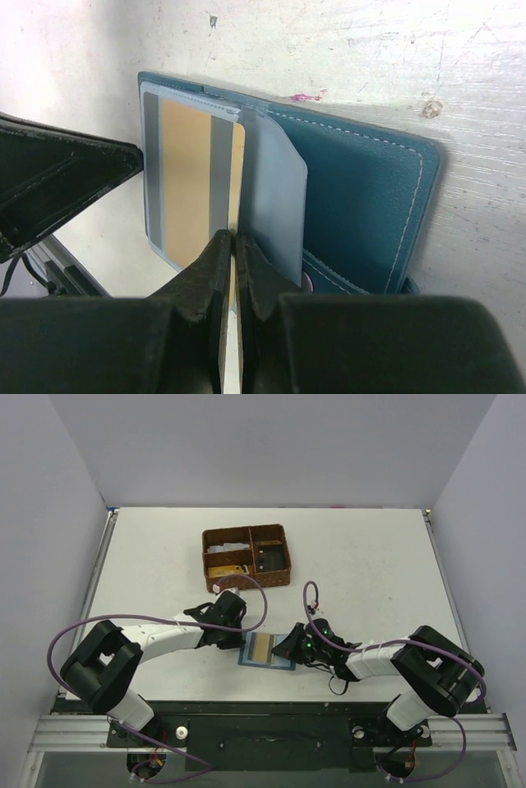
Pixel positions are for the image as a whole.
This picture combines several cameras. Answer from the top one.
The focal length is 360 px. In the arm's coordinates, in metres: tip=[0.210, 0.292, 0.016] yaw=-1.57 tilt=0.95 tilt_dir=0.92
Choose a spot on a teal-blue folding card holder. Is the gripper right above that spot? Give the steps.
Teal-blue folding card holder: pixel (363, 198)
Going straight down, the gripper lands at: (254, 231)
Error right in the image ~ 0.051 m
Error up in the image ~ 0.031 m
Image right, in the arm's axes = (cos(yaw), sin(yaw)) = (cos(-1.57), sin(-1.57)) = (0.001, -1.000)
Image up, in the arm's axes = (-sin(yaw), cos(yaw)) = (1.000, 0.001)
Move = error right * image right + error up * image up = 0.051 * (0.001, -1.000) + 0.031 * (1.000, 0.001) = (0.031, -0.051) m
Goal = tip + move = (0.210, 0.292) + (0.031, -0.051) = (0.241, 0.241) m
Distance to move = sqrt(0.031**2 + (-0.051)**2) = 0.060 m
Lined up (within 0.02 m)? 0.060 >= 0.02, so no
